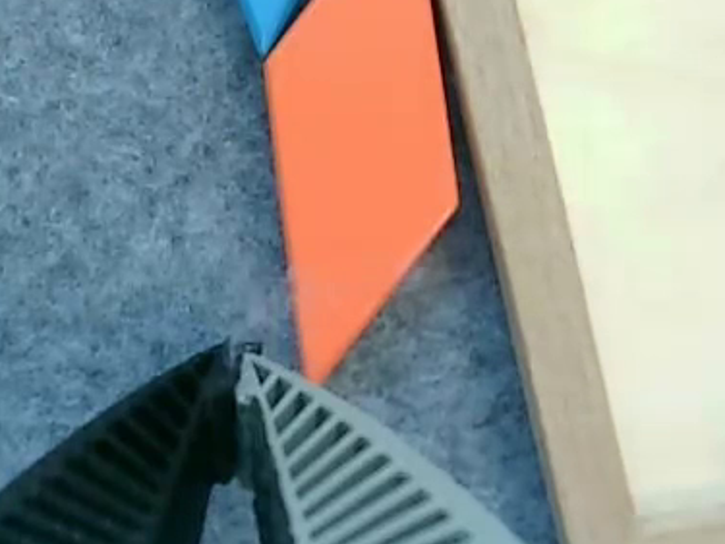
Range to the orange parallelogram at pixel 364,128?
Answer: That's 12.3 cm.
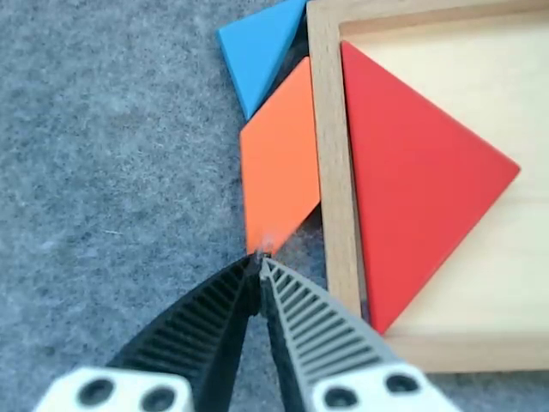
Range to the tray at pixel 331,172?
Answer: That's 12.3 cm.
